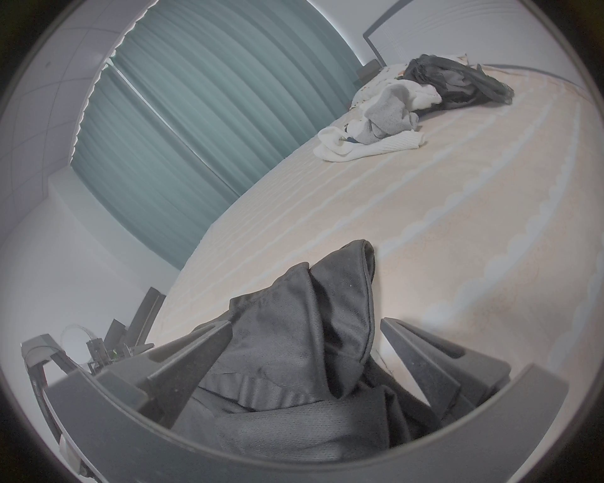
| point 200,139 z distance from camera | 1197 millimetres. |
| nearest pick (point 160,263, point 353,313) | Point 353,313. |
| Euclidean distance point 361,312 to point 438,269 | 70 millimetres. |
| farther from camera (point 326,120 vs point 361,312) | Point 326,120. |
